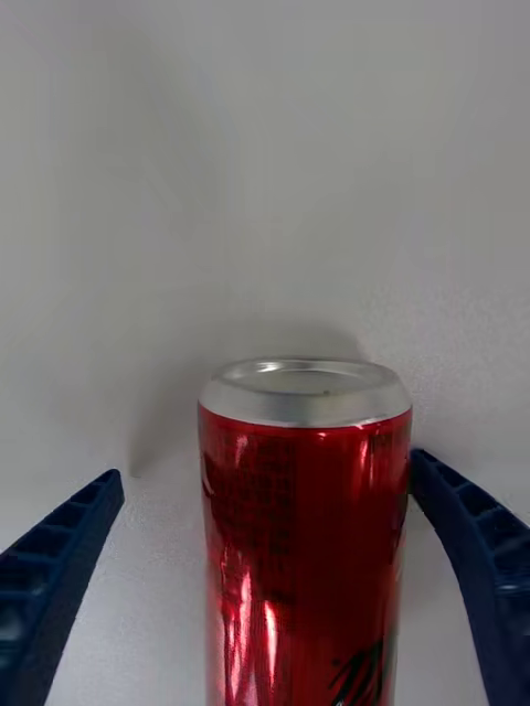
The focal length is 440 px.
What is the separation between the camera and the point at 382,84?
11.6 cm

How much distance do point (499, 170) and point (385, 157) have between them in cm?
3.1

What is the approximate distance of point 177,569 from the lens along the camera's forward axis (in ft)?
0.473

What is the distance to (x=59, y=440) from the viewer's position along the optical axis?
0.461 feet

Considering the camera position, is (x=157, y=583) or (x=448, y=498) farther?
(x=157, y=583)

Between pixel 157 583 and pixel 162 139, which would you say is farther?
pixel 157 583

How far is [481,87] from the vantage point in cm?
11.4

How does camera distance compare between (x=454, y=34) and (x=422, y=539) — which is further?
(x=422, y=539)

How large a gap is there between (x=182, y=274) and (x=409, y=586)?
0.400ft

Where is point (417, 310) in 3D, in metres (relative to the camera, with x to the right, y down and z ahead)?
(0.045, -0.013, 0.125)

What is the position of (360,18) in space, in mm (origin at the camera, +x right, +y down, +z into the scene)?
(26, -90, 114)

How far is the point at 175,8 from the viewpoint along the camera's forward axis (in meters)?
0.118

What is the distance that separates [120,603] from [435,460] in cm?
11.6

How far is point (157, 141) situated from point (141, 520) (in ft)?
0.386

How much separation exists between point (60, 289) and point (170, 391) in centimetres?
4.6

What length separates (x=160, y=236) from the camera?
128 mm

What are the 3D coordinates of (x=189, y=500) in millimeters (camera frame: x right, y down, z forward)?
(-24, 47, 140)

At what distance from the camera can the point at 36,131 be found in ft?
0.414

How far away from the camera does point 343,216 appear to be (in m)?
0.122

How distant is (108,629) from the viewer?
0.150 meters

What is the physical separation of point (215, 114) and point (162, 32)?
2.6 cm
